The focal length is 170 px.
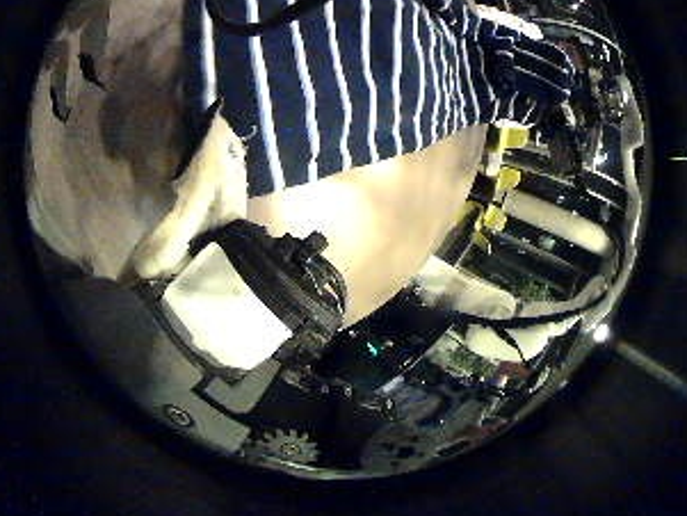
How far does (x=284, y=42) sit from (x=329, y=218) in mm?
140

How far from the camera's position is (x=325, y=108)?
0.082 metres

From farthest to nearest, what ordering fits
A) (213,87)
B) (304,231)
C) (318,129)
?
(304,231) → (318,129) → (213,87)

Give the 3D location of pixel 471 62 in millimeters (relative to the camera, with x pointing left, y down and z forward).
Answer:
(-238, -282, 115)

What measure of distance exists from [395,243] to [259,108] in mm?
231

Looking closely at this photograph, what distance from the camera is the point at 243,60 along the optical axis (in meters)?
0.040

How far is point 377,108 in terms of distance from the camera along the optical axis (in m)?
0.100

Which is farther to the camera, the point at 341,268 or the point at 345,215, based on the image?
the point at 341,268

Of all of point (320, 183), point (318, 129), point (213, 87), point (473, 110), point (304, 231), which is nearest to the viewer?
point (213, 87)

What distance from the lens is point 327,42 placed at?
0.048 m

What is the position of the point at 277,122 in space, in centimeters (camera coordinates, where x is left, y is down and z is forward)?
(4.1, -7.6, 7.6)

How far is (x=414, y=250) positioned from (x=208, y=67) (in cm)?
34.7

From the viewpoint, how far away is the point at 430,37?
0.205 feet

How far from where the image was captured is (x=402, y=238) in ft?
0.838

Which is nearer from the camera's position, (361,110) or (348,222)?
(361,110)

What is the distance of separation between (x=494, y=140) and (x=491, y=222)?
168.3 centimetres

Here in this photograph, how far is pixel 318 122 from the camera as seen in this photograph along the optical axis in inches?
3.43

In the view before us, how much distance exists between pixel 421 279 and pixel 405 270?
0.595ft

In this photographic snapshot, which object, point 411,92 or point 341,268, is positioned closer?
point 411,92

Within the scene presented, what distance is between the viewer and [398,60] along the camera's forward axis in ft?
0.243

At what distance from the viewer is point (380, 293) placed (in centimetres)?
32.7

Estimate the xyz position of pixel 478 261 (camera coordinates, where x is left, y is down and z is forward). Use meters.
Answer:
(-3.171, 0.438, 3.769)

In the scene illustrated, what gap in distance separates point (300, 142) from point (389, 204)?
12.7 centimetres
